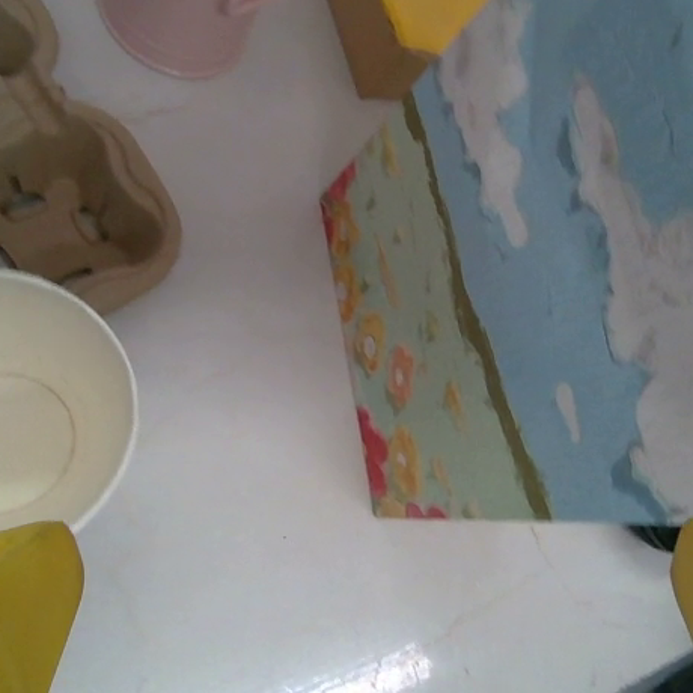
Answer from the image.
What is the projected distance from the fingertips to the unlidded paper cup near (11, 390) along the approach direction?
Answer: I'd say 155 mm.
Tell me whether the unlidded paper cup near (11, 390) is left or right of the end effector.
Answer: Left!
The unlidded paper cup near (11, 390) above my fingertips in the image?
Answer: Yes.
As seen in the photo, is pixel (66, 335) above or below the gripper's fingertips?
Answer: In the photo, pixel (66, 335) is above the gripper's fingertips.
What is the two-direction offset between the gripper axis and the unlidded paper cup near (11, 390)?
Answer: Shift 161 mm to the left and 66 mm down.
